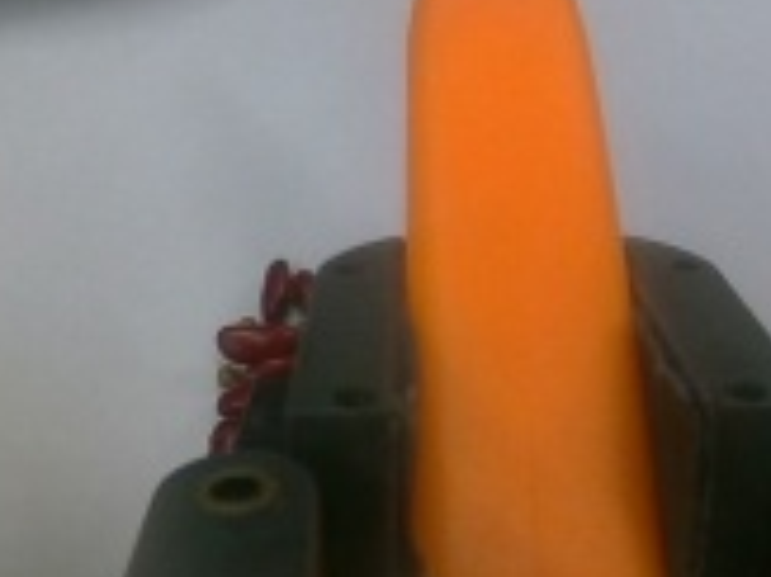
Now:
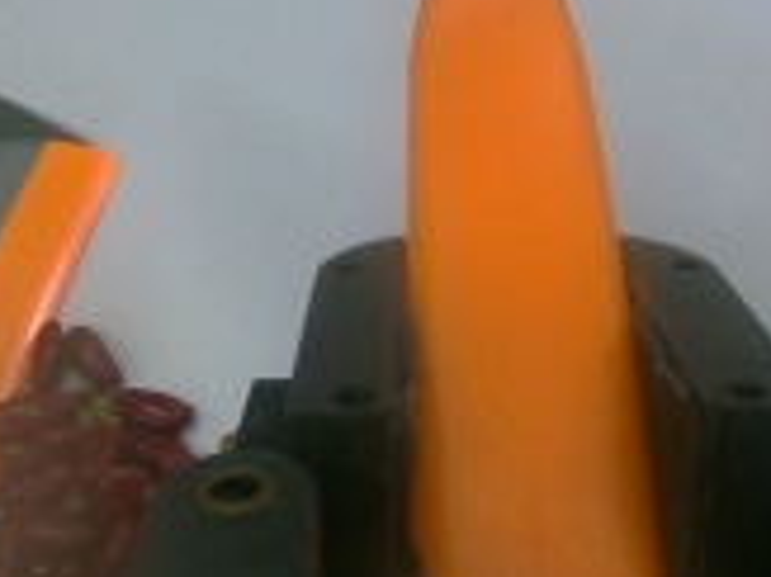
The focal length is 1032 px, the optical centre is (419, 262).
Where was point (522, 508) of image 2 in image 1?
moved
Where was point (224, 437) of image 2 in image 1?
hidden
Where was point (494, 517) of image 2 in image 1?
moved
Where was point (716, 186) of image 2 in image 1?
out of view
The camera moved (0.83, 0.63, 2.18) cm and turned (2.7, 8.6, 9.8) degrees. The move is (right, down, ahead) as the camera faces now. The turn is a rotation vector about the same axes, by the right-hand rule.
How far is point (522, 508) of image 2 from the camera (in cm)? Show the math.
In image 1: it moved, so can't triangulate
Depth ≈ 8.5 cm
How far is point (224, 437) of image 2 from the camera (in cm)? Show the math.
In image 1: hidden, so can't triangulate
Depth ≈ 18.6 cm
